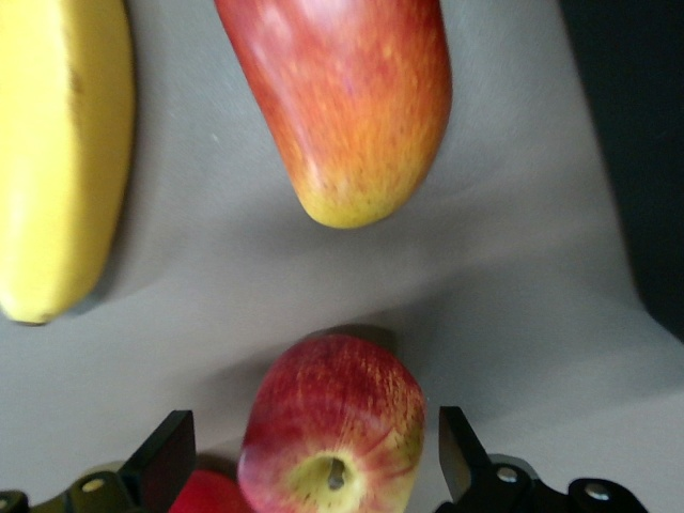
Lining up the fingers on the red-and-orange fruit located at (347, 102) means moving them 11 millimeters to the right and 109 millimeters up.
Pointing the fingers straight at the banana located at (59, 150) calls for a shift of 84 millimeters to the left and 101 millimeters up.
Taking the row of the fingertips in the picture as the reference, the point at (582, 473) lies below it.
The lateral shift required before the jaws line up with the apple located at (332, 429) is 6 millimeters to the right.
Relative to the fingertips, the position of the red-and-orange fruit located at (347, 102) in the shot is higher.
